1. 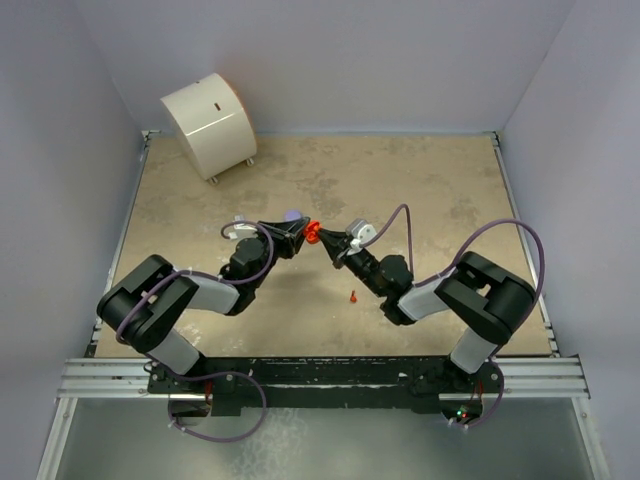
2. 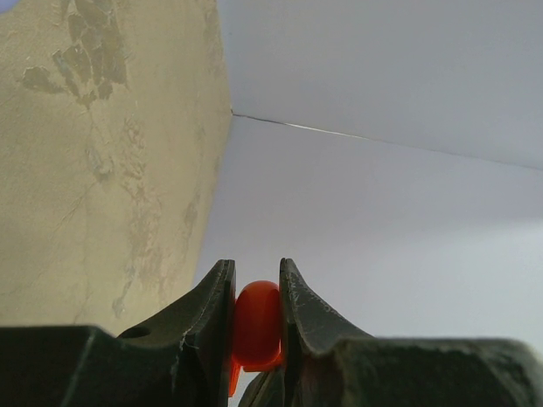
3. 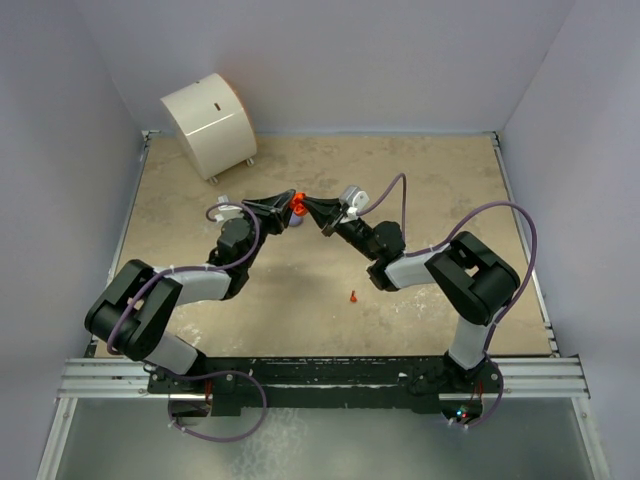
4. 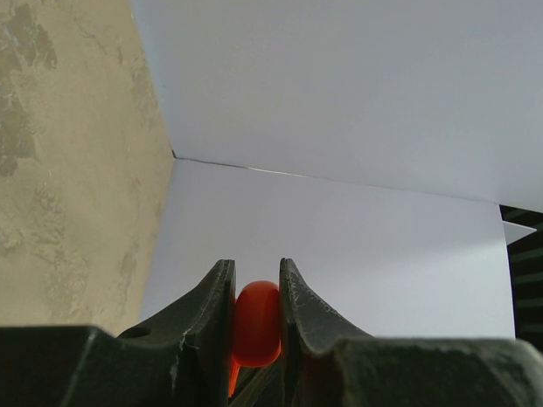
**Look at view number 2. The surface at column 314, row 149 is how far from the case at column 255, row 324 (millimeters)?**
765 mm

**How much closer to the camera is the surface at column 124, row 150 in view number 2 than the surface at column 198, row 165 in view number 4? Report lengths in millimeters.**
579 mm

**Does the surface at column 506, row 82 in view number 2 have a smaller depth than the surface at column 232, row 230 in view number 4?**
yes

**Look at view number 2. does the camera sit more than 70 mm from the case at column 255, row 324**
yes

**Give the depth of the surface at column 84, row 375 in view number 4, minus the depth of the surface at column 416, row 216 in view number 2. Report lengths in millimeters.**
-782 mm

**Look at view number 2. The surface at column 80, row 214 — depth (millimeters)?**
261 mm

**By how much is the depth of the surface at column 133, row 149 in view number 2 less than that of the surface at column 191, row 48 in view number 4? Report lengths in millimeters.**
224 mm

